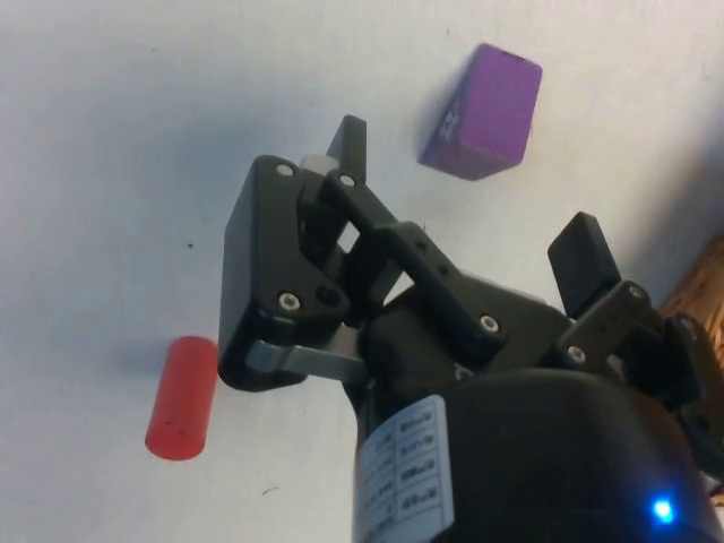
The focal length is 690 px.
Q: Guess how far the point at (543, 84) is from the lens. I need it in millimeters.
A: About 284 mm
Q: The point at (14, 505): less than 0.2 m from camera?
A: No
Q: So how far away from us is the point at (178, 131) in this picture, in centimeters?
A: About 29.2 cm
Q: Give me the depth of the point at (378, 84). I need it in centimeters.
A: About 28.1 cm
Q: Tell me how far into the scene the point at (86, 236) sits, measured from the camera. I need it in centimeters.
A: About 32.8 cm
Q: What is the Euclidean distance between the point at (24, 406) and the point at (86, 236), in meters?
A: About 0.146 m
